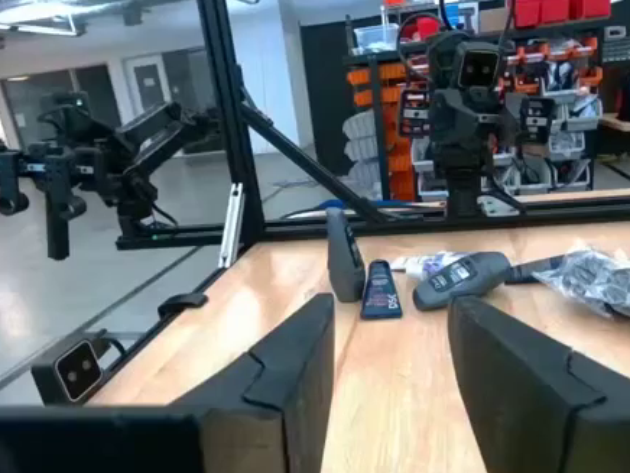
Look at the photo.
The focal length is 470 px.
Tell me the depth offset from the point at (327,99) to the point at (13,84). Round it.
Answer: 29 inches
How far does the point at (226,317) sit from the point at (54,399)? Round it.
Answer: 8 inches
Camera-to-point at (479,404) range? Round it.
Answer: 3 inches
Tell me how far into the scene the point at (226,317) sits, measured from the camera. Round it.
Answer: 22 inches
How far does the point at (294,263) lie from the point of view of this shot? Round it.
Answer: 28 inches
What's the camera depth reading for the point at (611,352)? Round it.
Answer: 15 inches
